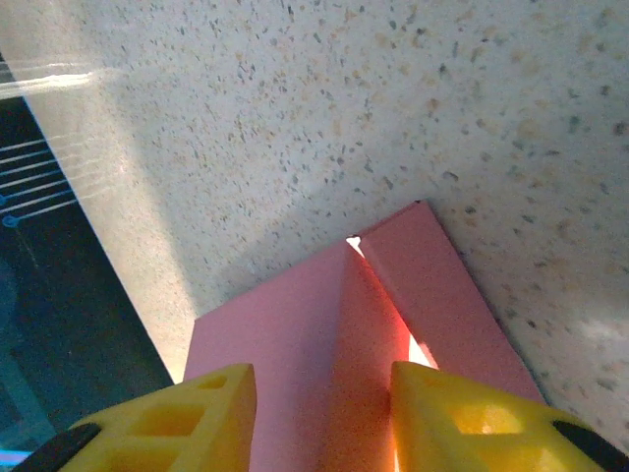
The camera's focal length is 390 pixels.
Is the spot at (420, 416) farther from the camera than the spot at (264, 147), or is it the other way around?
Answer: The spot at (264, 147) is deeper.
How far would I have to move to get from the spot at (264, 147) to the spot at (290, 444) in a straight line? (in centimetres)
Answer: Best guess: 11.3 cm.
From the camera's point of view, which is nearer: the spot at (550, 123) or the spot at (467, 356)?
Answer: The spot at (550, 123) is closer.
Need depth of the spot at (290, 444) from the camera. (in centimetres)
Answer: Around 9.9 cm.
